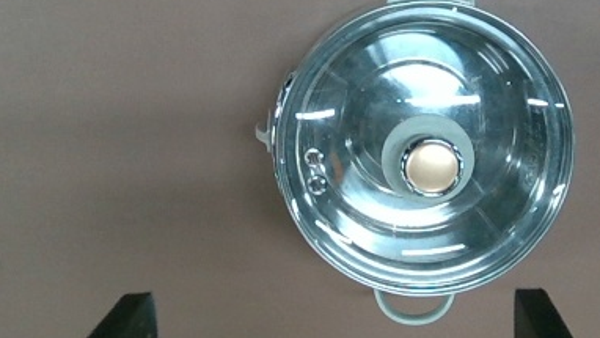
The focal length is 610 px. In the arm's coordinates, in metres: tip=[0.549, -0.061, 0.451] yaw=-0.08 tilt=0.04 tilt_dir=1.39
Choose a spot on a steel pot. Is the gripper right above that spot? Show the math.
Steel pot: at (423, 164)
Going straight down, the gripper lands at: (359, 110)
Error right in the picture ≈ 0.048 m
Error up in the picture ≈ -0.023 m
Picture right, in the arm's axes = (cos(yaw), sin(yaw)) = (cos(-0.08), sin(-0.08)) = (0.997, -0.080)
Picture up, in the arm's axes = (-sin(yaw), cos(yaw)) = (0.080, 0.997)
Move = error right × picture right + error up × picture up = 0.048 × (0.997, -0.080) + (-0.023) × (0.080, 0.997) = (0.046, -0.027) m
Goal = tip + move = (0.549, -0.061) + (0.046, -0.027) = (0.595, -0.088) m
Distance to move = √(0.046² + (-0.027)²) = 0.053 m
Lined up (within 0.02 m)? 0.053 ≥ 0.02, so no
